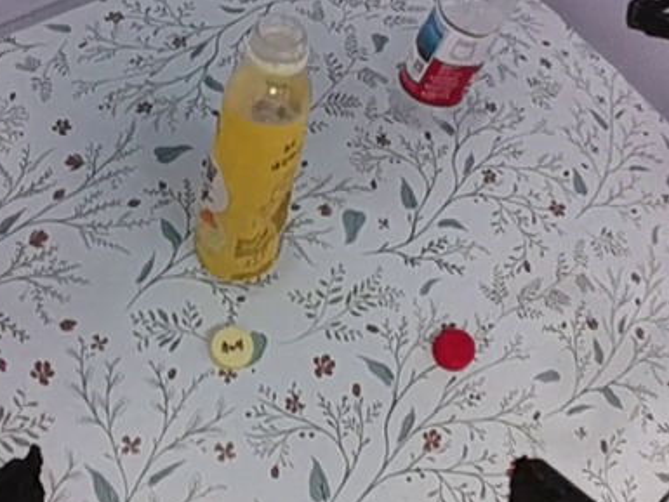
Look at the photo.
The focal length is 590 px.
Input: To move the view from the red cap at (456, 348) over to the yellow cap at (231, 344), should the frame pan right or left?
A) right
B) left
Output: B
Input: If the arm adds an item to the right end of the row formed by the red cap at (456, 348) and the yellow cap at (231, 344), which one does it go next to, the yellow cap at (231, 344) or the red cap at (456, 348)?
A) the red cap
B) the yellow cap
Output: A
